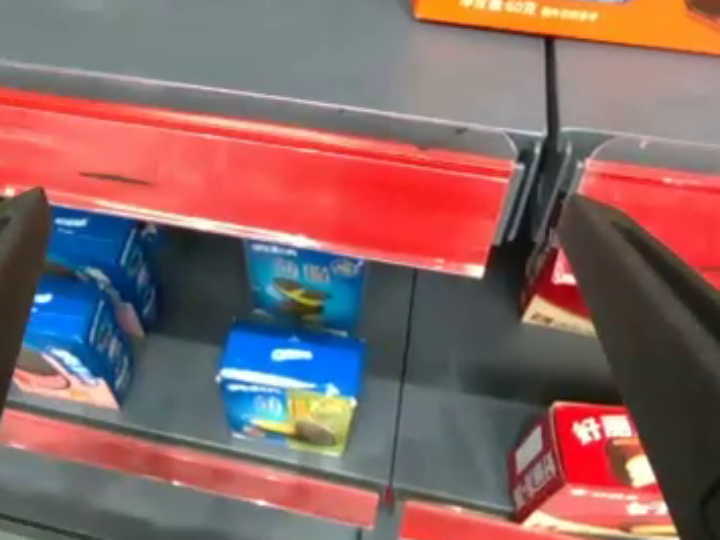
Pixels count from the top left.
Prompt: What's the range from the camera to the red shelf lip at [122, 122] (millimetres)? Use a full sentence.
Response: The camera sees the red shelf lip at [122, 122] at a depth of 206 mm.

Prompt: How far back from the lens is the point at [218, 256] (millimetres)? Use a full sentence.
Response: The distance from the camera to the point at [218, 256] comes out to 655 mm.

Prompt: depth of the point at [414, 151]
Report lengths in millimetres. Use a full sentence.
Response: The picture puts the point at [414, 151] at a depth of 204 mm.

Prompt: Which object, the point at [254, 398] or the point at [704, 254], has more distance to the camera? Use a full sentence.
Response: Measured from the camera, the farther of the point at [254, 398] and the point at [704, 254] is the point at [254, 398].

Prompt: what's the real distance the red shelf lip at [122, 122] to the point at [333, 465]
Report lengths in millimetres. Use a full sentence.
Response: The red shelf lip at [122, 122] and the point at [333, 465] sit about 425 mm from each other.

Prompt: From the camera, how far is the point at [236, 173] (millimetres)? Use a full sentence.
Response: Relative to the camera, the point at [236, 173] sits at a depth of 214 mm.

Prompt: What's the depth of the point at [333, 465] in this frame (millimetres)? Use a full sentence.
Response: By my estimate, the point at [333, 465] is 571 mm from the camera.

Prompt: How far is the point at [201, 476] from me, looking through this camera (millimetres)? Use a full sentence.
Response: The estimated depth of the point at [201, 476] from the camera is 578 mm.

